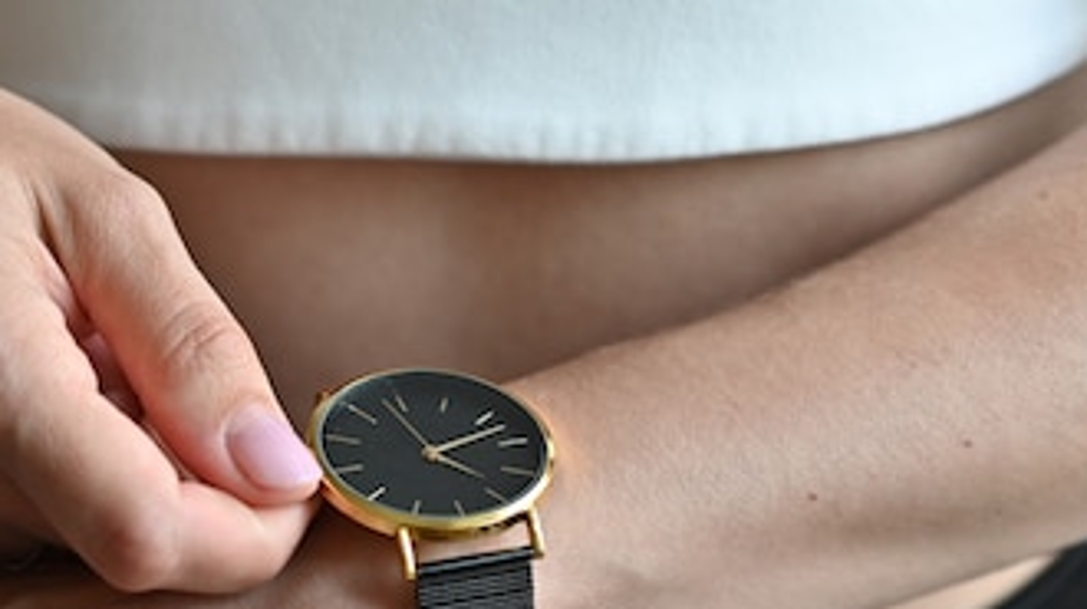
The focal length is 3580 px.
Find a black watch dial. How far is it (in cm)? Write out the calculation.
Pixel: (429, 452)
Edge pixels: (311, 439), (548, 465)
Size in the image = √((548 − 311)² + (465 − 439)²) = 238 px
Actual size ≈ 3.7 cm
Distance = focal length × actual size ÷ size in the image = 3580 × 3.7 ÷ 238 = 55.7 cm
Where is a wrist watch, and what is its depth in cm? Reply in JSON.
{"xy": [433, 515], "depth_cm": 54.3}
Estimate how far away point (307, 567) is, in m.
0.560
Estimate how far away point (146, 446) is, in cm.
53.6
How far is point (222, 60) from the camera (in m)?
0.594
